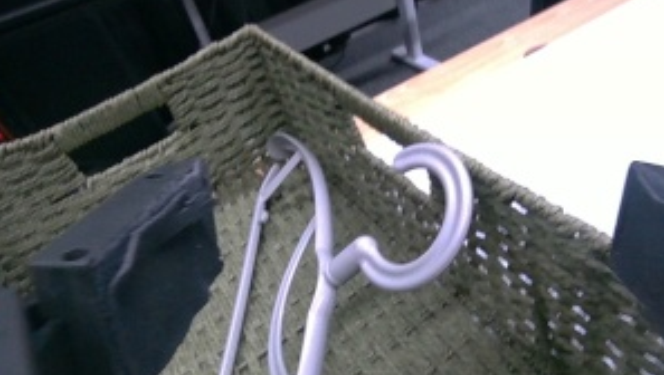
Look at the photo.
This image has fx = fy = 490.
Estimate the true distance between pixel (457, 353) and pixel (162, 306).
A: 37.6 centimetres
B: 20.3 centimetres
Answer:
B: 20.3 centimetres
Pixel (457, 353): less than 16 centimetres from camera?
A: Yes
B: No
Answer:
B: No
How far is pixel (513, 132) to the green woven basket at (535, 262)?
A: 24.0 centimetres
B: 40.1 centimetres
Answer:
A: 24.0 centimetres
Let me know whether pixel (457, 224) is farther from the camera than 37 centimetres.
A: No
B: Yes
Answer:
A: No
Tell me how far it is between pixel (633, 112) and pixel (457, 224).
A: 16.6 centimetres
B: 29.4 centimetres
C: 9.3 centimetres
D: 5.2 centimetres
Answer:
B: 29.4 centimetres
For this image, determine the depth of pixel (513, 132).
A: 19.3 centimetres
B: 39.9 centimetres
C: 82.3 centimetres
Answer:
B: 39.9 centimetres
